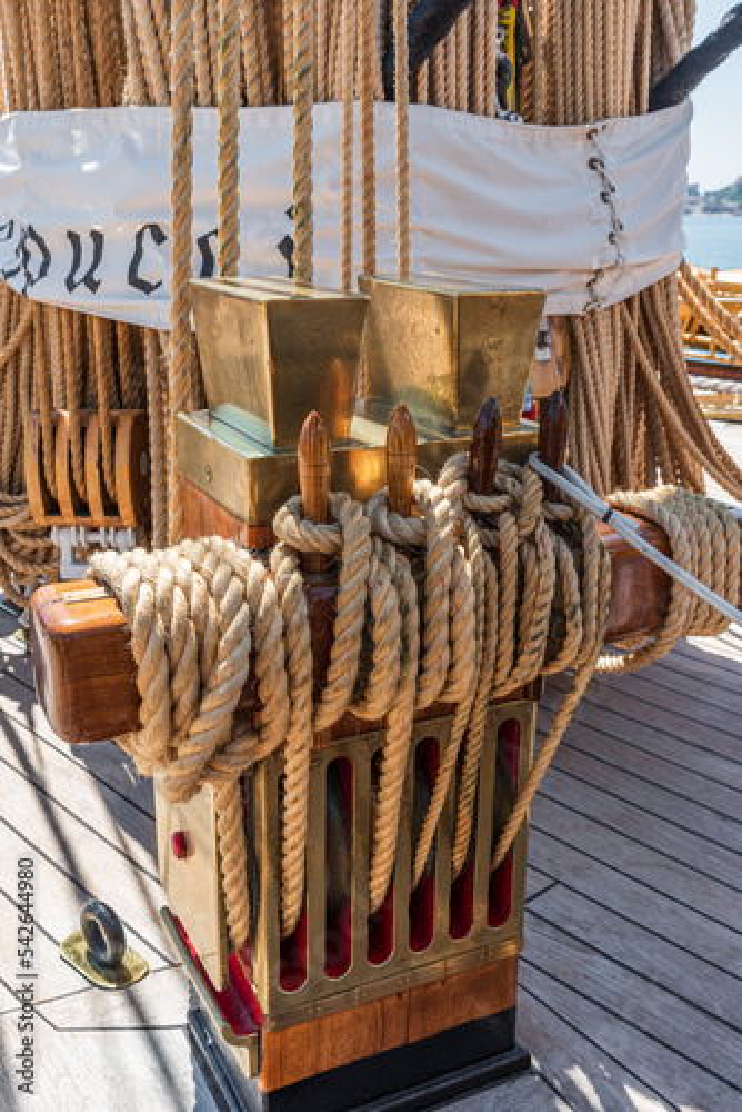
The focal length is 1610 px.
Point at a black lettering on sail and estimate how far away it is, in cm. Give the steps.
Location: (141, 254)
Edges: (141, 290), (149, 225)
Span in the image = √((149 - 141)² + (290 - 225)²) = 65 px
Actual span ≈ 12.7 cm
Depth = focal length × actual span / span in the image = 1610 × 12.7 / 65 = 314.6 cm
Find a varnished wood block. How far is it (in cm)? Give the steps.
Location: (387, 1024)
Edges: (261, 1070), (516, 979)
Span in the image = √((516 - 261)² + (1070 - 979)²) = 271 px
Actual span ≈ 32.2 cm
Depth = focal length × actual span / span in the image = 1610 × 32.2 / 271 = 191.3 cm
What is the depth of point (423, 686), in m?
1.635
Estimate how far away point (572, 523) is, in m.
1.763
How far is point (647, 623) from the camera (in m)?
1.833
